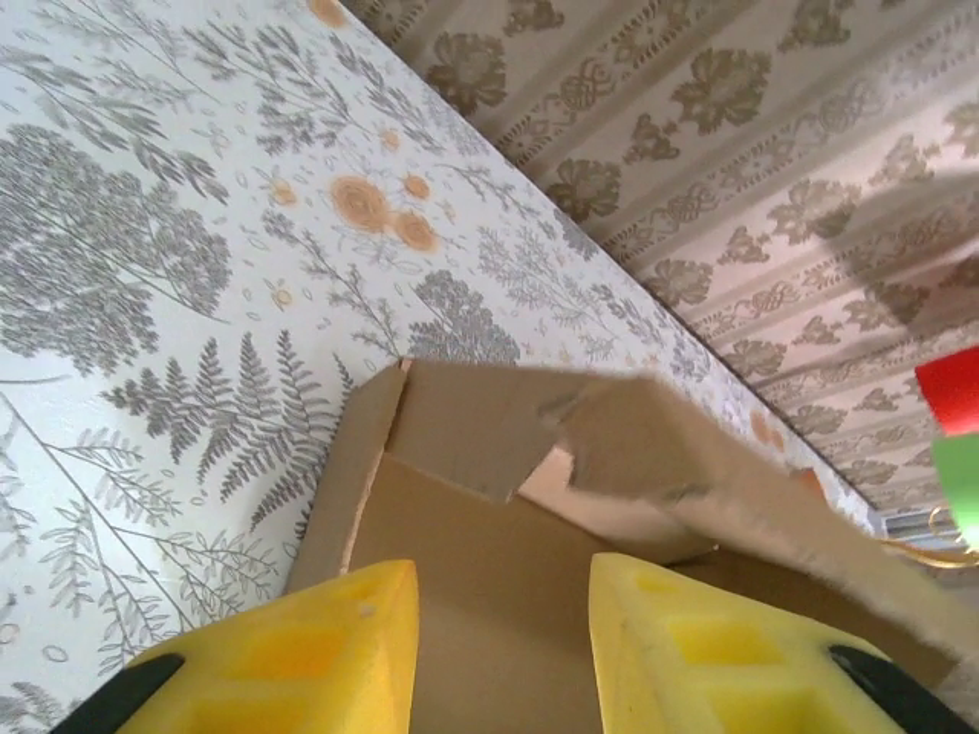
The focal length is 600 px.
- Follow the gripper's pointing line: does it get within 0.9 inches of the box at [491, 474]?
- no
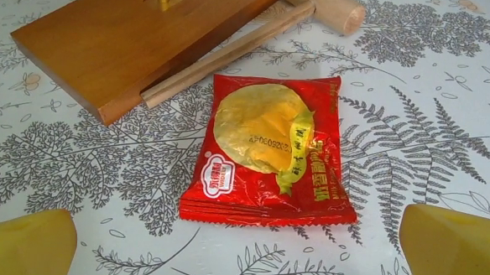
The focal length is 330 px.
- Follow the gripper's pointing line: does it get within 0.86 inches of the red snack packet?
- no
